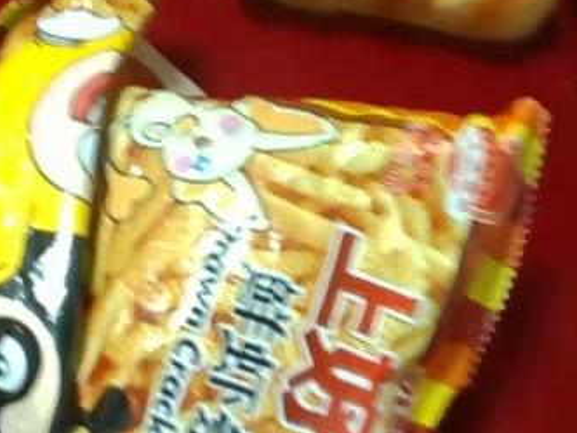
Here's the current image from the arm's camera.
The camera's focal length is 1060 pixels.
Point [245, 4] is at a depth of 351 mm.
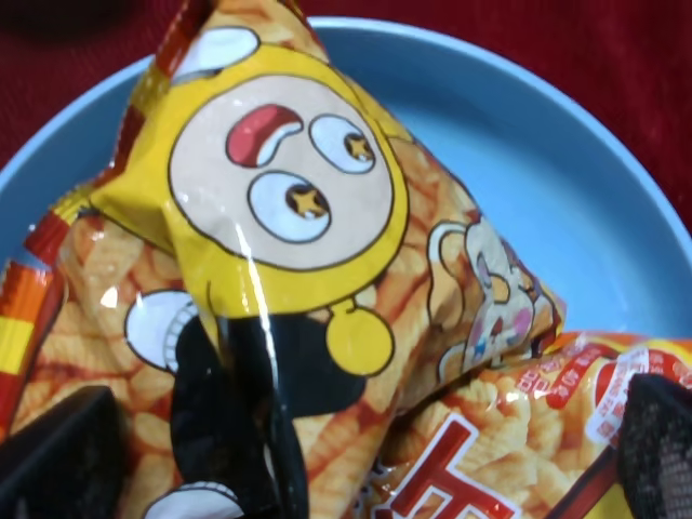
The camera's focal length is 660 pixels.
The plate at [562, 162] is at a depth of 192 mm.
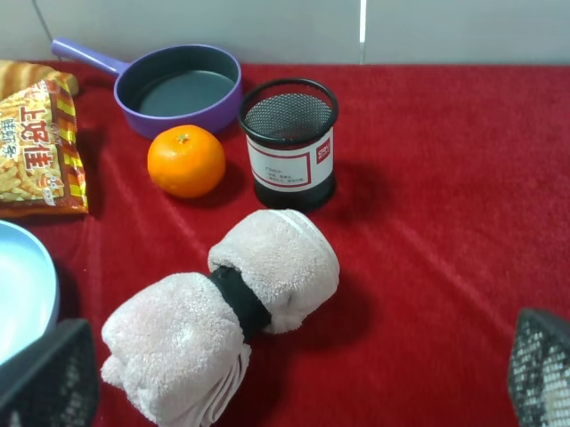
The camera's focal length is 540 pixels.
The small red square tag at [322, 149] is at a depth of 470 mm.
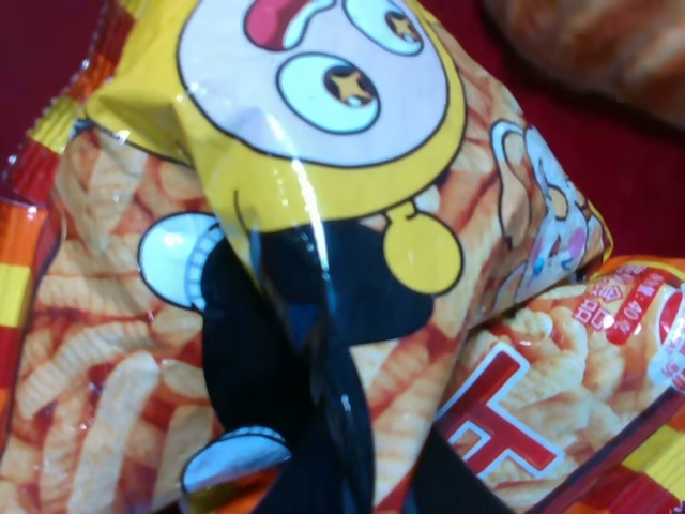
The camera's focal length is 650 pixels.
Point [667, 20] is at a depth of 198 mm.
